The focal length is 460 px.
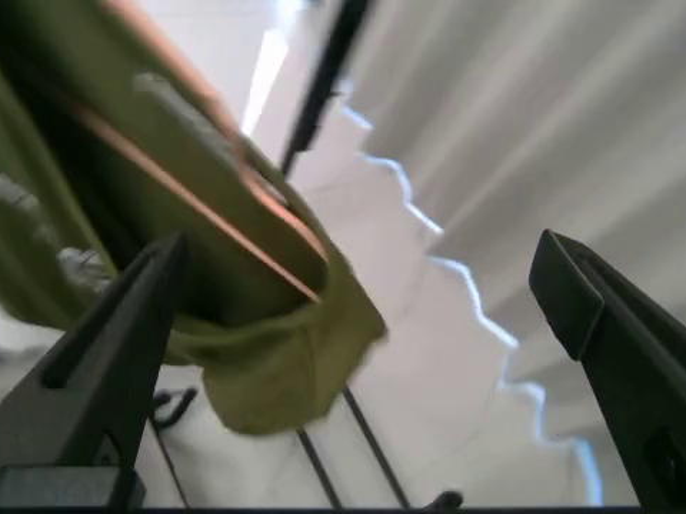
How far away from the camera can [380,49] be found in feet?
4.677

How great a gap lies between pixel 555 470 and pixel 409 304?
558mm

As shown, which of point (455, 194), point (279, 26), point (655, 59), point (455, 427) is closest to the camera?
point (655, 59)

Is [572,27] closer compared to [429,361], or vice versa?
[572,27]

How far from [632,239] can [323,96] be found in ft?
2.316

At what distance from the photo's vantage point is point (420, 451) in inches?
43.17

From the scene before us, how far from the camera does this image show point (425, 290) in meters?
1.333

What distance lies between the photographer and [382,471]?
103.9 centimetres

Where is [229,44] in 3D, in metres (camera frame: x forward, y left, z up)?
(1.552, 0.388, 0.723)

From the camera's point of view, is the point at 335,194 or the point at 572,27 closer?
the point at 572,27

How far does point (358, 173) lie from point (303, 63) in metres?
0.490

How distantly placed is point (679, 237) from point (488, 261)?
484 millimetres

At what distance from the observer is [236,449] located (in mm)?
961

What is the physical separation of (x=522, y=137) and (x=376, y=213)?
18.38 inches

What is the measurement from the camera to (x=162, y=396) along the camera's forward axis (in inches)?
37.70

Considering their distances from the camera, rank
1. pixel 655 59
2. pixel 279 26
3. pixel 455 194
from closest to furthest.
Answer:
pixel 655 59
pixel 455 194
pixel 279 26

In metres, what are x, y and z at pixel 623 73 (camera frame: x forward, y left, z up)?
(0.897, -0.538, 0.353)

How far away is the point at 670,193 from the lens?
884mm

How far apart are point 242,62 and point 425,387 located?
3.878 ft

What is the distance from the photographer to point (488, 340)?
131.7 centimetres

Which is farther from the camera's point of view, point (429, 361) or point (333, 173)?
point (333, 173)

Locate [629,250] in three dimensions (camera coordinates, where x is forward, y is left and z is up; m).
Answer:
(0.979, -0.598, 0.013)

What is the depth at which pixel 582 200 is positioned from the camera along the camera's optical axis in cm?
104.4
